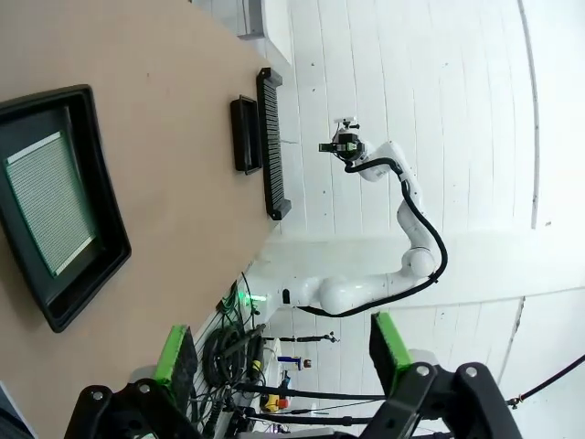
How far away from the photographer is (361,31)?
1.929 m

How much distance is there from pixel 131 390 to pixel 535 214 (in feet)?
8.296

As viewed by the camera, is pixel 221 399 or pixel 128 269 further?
pixel 221 399

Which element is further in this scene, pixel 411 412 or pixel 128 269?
pixel 128 269

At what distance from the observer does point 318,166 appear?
86.57 inches

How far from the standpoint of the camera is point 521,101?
5.794ft

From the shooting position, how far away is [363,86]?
2.019 metres

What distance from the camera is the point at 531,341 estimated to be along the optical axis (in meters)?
2.070

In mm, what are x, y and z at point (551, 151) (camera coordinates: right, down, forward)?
(1822, -508, 1769)

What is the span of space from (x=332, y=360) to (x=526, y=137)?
7.310 ft

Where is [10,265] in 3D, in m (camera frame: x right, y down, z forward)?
(-0.233, 0.035, 0.201)

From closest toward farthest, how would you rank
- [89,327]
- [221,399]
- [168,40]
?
[89,327]
[168,40]
[221,399]

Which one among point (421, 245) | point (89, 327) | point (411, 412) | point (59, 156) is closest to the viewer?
point (411, 412)

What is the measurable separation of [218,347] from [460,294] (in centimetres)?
184.3

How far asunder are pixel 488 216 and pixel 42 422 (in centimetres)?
239.9

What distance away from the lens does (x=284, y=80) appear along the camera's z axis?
2.113 m

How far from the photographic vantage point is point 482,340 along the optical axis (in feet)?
7.095

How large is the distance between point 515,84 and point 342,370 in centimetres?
253.0

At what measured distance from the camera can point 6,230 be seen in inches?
7.26

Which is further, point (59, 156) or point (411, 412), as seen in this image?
point (59, 156)

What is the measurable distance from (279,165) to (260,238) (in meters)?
0.298

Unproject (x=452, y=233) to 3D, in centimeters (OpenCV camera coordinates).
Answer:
(109.7, 6.8, 207.5)

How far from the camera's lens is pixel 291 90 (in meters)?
2.122
